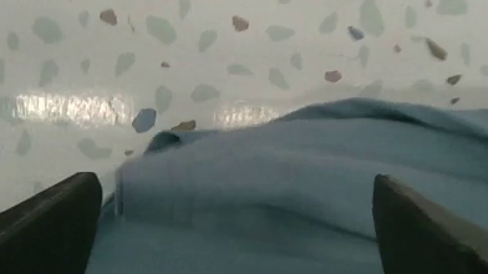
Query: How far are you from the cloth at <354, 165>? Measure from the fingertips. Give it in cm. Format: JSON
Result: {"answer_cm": 13.3}
